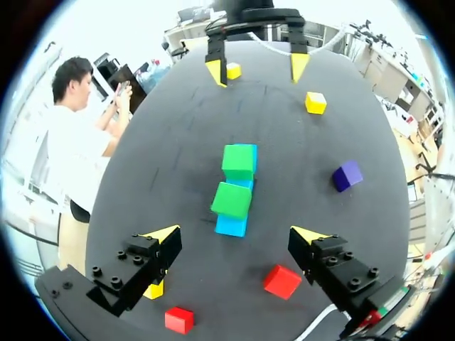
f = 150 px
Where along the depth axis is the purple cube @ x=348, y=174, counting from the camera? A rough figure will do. 0.15 m
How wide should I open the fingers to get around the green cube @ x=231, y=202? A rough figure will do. 0.03 m
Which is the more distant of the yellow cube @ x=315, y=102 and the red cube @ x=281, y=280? the yellow cube
